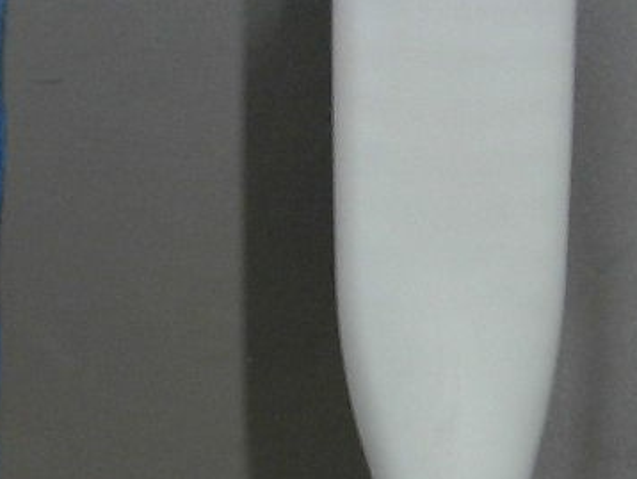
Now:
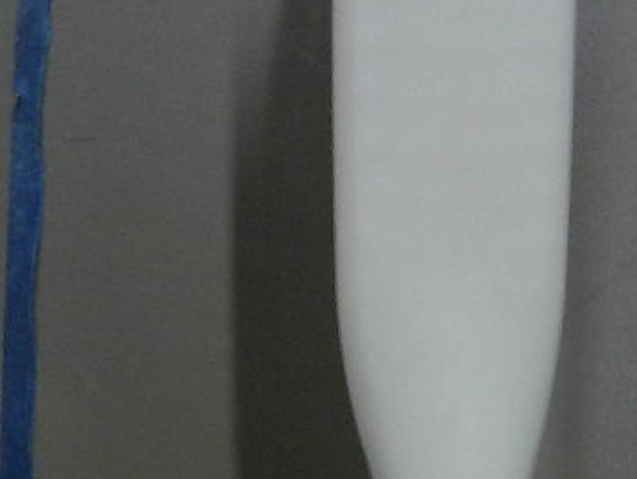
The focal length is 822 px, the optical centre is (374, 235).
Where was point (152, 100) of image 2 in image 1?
[129, 38]
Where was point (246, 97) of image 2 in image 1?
[236, 34]
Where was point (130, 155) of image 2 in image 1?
[105, 100]
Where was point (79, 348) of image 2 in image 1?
[47, 317]
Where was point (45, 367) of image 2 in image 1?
[9, 339]
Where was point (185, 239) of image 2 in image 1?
[168, 195]
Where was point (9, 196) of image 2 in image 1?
out of view
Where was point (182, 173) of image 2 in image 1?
[164, 121]
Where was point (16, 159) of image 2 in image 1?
out of view
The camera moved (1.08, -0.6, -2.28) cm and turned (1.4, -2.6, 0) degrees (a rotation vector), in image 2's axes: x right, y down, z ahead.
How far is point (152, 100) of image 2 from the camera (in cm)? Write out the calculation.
Same point in image 1: (129, 38)
Lens distortion: small
Without the rotation = (129, 38) rotated by (-1.4, 2.6, 0) degrees = (170, 61)
Parallax in y = 61 - 100 = -39 px
Pixels from centre = 61 - 235 = -174 px
Depth = (focal length * move down - pixels from centre * move ahead) / parallax = (822 * (-0.6) - (-174) * (-2.28)) / (-39) = (-493.2 - 396.72) / (-39) = -889.92 / (-39) = 22.8 cm
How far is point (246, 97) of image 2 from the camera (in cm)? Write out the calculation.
Same point in image 1: (236, 34)
Lens distortion: small
Without the rotation = (236, 34) rotated by (-1.4, 2.6, 0) degrees = (275, 56)
Parallax in y = 56 - 97 = -41 px
Pixels from centre = 56 - 235 = -179 px
Depth = (focal length * move down - pixels from centre * move ahead) / parallax = (822 * (-0.6) - (-179) * (-2.28)) / (-41) = (-493.2 - 408.12) / (-41) = -901.32 / (-41) = 22.0 cm
